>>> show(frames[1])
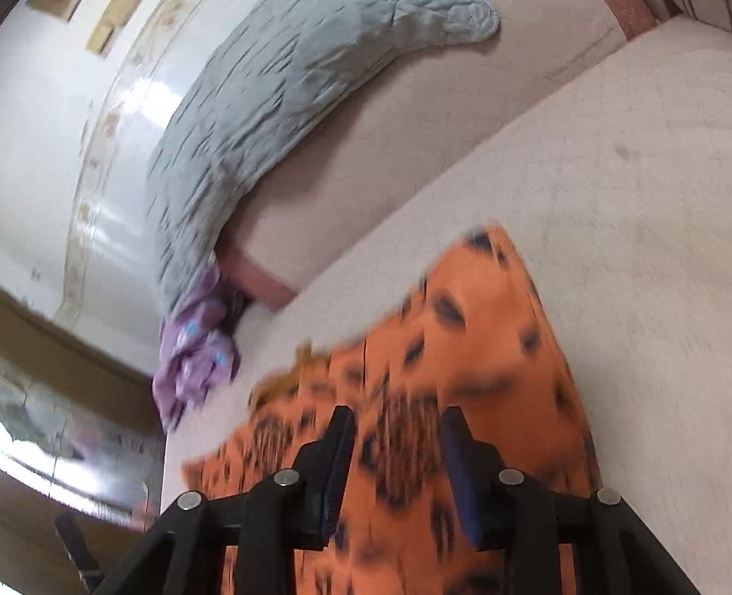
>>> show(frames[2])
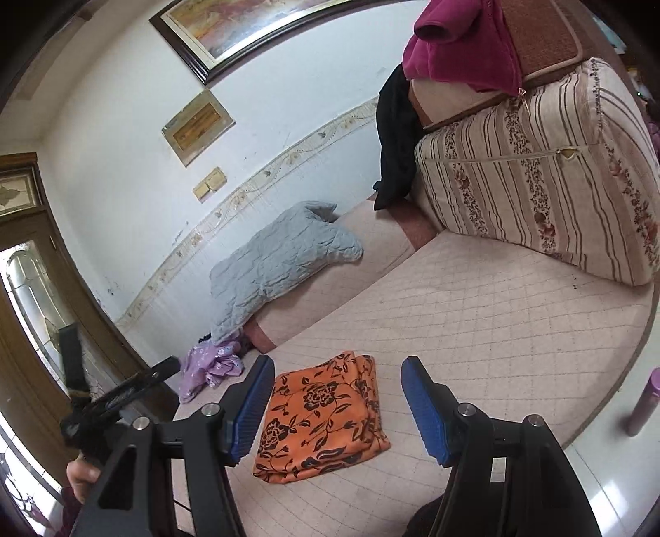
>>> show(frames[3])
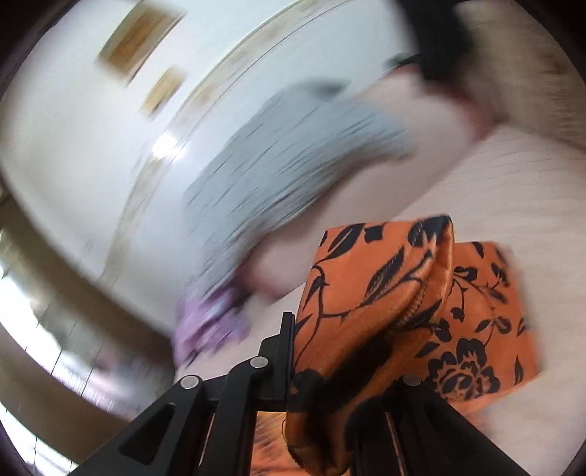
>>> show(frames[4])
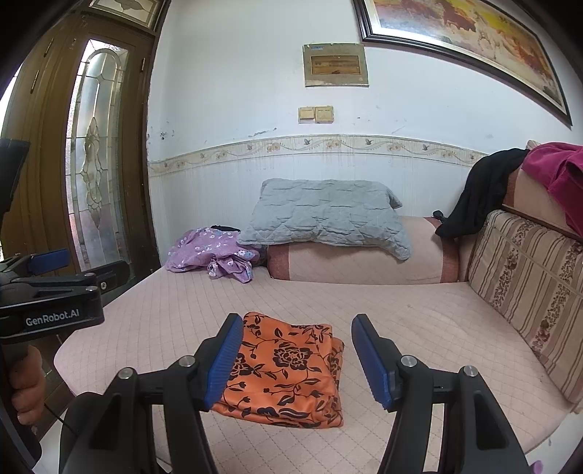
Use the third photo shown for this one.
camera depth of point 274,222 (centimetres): 44.3
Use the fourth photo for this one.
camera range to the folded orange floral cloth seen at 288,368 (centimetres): 38.3
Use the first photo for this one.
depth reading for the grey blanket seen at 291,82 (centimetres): 27.9
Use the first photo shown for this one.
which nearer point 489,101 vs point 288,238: point 489,101
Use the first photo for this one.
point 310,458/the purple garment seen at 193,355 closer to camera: point 310,458
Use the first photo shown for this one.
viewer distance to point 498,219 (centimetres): 24.4
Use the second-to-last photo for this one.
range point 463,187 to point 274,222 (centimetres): 38.9
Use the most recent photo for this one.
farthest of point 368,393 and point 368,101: point 368,101
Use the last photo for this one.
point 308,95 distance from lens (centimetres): 88.3
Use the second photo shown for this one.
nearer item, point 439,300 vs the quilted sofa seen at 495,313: quilted sofa seen at 495,313
